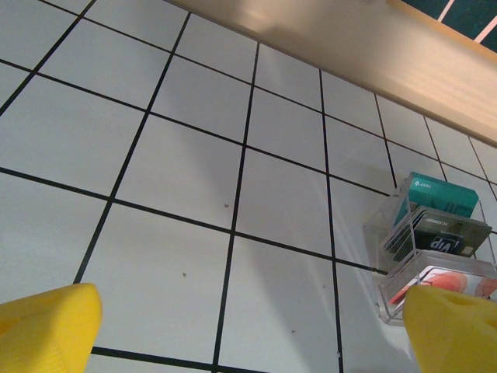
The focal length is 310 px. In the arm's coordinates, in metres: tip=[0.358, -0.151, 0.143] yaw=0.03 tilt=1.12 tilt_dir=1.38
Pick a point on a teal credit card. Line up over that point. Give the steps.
Teal credit card: at (430, 192)
Where the gripper would land: (166, 352)
Gap right in the image ≈ 0.210 m
Gap up in the image ≈ 0.134 m
Image right, in the arm's axes = (cos(yaw), sin(yaw)) = (cos(0.03), sin(0.03)) = (1.000, 0.030)
Image up, in the arm's axes = (-sin(yaw), cos(yaw)) = (-0.030, 1.000)
Move = gap right × image right + gap up × image up = 0.210 × (1.000, 0.030) + 0.134 × (-0.030, 1.000) = (0.206, 0.140) m
Goal = tip + move = (0.358, -0.151) + (0.206, 0.140) = (0.564, -0.011) m
Length of the move = √(0.206² + 0.140²) = 0.249 m
Lined up already (within 0.02 m)? 0.249 ≥ 0.02, so no
